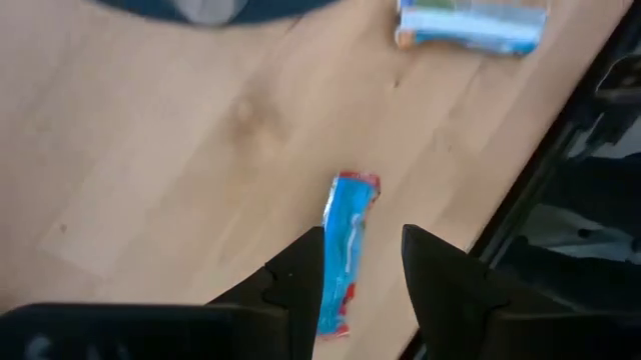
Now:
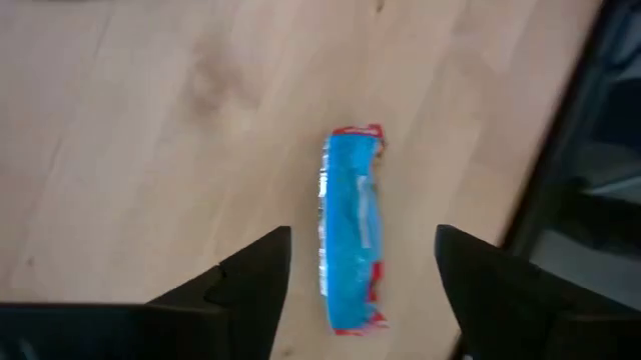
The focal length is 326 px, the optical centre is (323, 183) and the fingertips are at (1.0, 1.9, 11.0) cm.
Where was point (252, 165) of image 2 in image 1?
[270, 187]
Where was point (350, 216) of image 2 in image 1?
[340, 244]
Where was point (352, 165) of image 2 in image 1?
[351, 205]
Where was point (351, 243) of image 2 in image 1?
[337, 265]
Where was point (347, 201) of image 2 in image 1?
[341, 232]
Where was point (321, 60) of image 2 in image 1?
[343, 114]
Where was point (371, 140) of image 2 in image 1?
[369, 187]
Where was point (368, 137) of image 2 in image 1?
[368, 185]
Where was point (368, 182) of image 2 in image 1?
[359, 220]
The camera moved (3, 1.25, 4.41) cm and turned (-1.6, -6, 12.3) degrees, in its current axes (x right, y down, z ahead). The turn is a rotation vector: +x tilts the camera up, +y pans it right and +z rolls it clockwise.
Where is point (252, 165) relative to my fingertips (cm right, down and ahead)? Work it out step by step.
In image 1: (270, 187)
Lens distortion: small
With the camera's turn undone = (270, 187) rotated by (1.6, 6, -12.3) degrees = (305, 185)
Shift in x = 305 - 252 = 53 px
Pixels from centre = 305 - 323 = -18 px
Depth = (focal length · move right - pixels from centre · move ahead) / shift = (326 · 3 - (-18) · 4.41) / 53 = (978 - (-79.38)) / 53 = 1057.38 / 53 = 20.0 cm
Right of the camera = (x - centre x) · depth / focal length = (252 - 323) · 20.0 / 326 = -4.4 cm
Down from the camera = (y - centre y) · depth / focal length = (165 - 183) · 20.0 / 326 = -1.1 cm
Offset = (right, down, depth) - fingertips = (-4.4, -1.1, 20.0) - (1.0, 1.9, 11.0) = (-5.4, -3.0, 9.0) cm
Is that point where the fingertips would close? no
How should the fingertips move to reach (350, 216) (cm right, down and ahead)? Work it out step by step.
In image 1: (340, 244)
Lens distortion: small
With the camera's turn undone = (340, 244) rotated by (1.6, 6, -12.3) degrees = (386, 227)
Shift in x = 386 - 350 = 36 px
Pixels from centre = 386 - 323 = 63 px
Depth = (focal length · move right - pixels from centre · move ahead) / shift = (326 · 3 - 63 · 4.41) / 36 = (978 - 277.83) / 36 = 700.17 / 36 = 19.4 cm
Right of the camera = (x - centre x) · depth / focal length = (350 - 323) · 19.4 / 326 = 1.6 cm
Down from the camera = (y - centre y) · depth / focal length = (216 - 183) · 19.4 / 326 = 2.0 cm
Offset = (right, down, depth) - fingertips = (1.6, 2.0, 19.4) - (1.0, 1.9, 11.0) = (0.6, 0.1, 8.4) cm
Is that point where the fingertips would close? no
